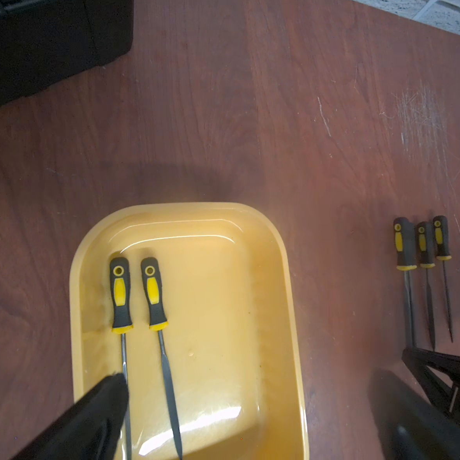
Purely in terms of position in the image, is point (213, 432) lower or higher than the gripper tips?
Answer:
Lower
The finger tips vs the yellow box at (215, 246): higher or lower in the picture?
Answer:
Lower
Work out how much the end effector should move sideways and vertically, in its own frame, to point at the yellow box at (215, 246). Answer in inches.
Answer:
Left by 1.4 inches, down by 1.9 inches
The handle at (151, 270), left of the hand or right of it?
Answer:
Left
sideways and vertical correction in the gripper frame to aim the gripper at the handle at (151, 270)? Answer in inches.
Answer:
Left by 3.6 inches, down by 2.0 inches
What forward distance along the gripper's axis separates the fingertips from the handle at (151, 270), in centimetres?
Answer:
About 14.1 centimetres
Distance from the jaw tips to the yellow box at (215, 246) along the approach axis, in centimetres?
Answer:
About 18.1 centimetres
